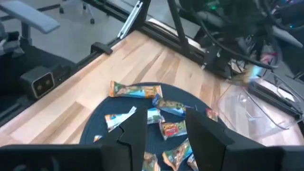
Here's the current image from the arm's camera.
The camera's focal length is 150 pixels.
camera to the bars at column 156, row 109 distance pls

Maybe 37.2 cm.

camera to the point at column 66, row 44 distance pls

Maybe 162.4 cm.

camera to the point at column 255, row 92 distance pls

Maybe 61.3 cm.

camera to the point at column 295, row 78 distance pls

Maybe 364.2 cm.

